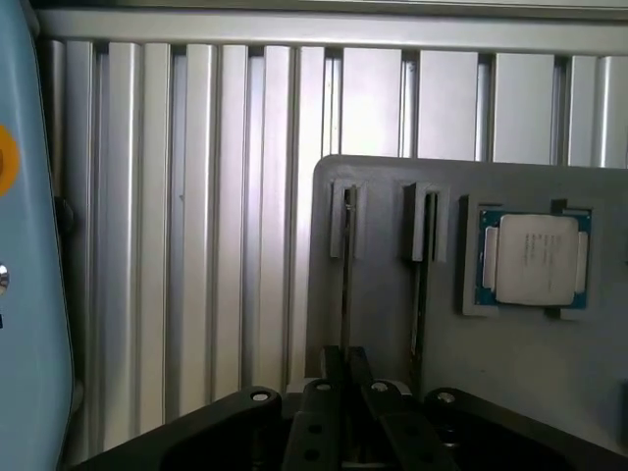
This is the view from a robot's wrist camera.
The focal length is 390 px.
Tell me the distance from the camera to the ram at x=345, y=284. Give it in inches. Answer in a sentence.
From where the picture was taken, the ram at x=345, y=284 is about 7 inches away.
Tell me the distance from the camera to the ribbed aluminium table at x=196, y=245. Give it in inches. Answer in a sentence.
From where the picture was taken, the ribbed aluminium table at x=196, y=245 is about 8 inches away.
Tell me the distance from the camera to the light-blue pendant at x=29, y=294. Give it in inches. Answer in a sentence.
From where the picture was taken, the light-blue pendant at x=29, y=294 is about 6 inches away.
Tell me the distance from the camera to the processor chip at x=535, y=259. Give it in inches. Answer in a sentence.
From where the picture was taken, the processor chip at x=535, y=259 is about 7 inches away.
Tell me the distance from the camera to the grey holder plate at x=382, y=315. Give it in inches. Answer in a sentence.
From where the picture was taken, the grey holder plate at x=382, y=315 is about 8 inches away.
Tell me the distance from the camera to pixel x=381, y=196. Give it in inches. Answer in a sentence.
From where the picture was taken, pixel x=381, y=196 is about 8 inches away.
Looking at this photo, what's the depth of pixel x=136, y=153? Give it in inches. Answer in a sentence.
Relative to the camera, pixel x=136, y=153 sits at a depth of 8 inches.
